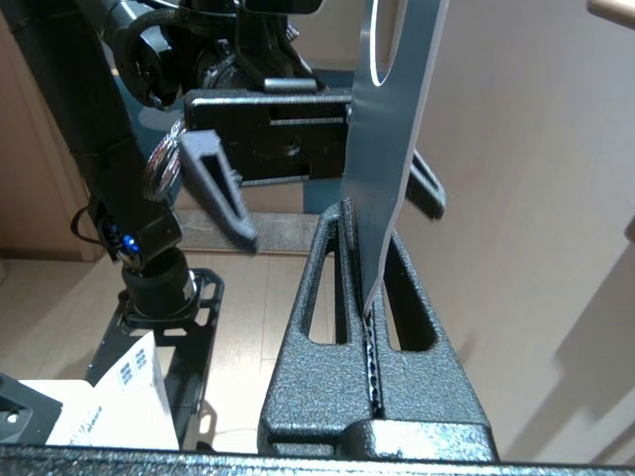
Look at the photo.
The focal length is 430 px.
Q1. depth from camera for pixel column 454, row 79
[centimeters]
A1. 70 cm

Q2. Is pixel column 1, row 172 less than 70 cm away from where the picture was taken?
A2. No

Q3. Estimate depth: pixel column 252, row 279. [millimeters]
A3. 1406 mm

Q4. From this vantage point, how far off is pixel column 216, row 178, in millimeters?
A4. 191 mm

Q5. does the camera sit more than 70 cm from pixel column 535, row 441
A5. No

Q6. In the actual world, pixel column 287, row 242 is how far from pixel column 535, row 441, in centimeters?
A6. 114 cm

